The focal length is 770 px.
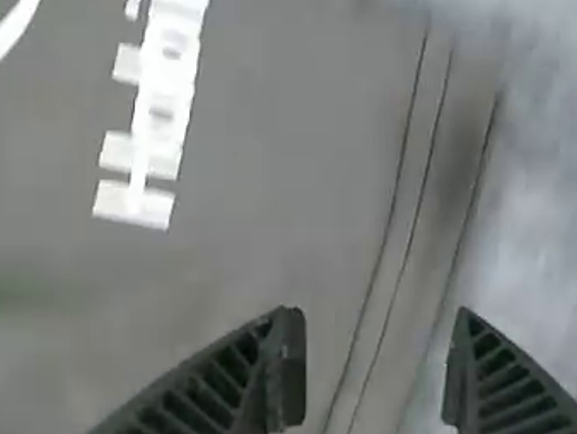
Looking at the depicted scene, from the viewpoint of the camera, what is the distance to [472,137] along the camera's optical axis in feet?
0.658

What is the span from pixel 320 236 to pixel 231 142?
0.112ft

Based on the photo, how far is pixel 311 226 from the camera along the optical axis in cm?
20.6

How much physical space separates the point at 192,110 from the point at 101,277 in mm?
51

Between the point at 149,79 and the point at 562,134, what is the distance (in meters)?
0.109

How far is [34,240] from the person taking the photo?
0.681ft

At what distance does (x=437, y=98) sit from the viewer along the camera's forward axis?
0.199m

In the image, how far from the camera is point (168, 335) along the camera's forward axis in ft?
0.700

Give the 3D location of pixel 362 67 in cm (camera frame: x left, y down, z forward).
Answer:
(-1.9, -3.9, 19.7)

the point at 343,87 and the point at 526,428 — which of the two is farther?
the point at 343,87

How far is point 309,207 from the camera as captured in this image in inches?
8.07

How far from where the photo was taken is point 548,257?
0.679ft

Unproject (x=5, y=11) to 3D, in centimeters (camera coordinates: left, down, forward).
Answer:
(6.9, -5.0, 19.6)

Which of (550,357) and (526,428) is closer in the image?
(526,428)

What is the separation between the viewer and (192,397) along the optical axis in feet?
0.364

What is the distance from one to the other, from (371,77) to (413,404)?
0.092 meters

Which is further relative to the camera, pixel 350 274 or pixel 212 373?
pixel 350 274

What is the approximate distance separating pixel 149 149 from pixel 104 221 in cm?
2.2

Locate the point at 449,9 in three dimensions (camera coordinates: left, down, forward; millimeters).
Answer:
(-41, -53, 194)

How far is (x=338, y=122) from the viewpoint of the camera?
7.89 inches

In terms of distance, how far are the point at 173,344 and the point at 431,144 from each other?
0.088 m
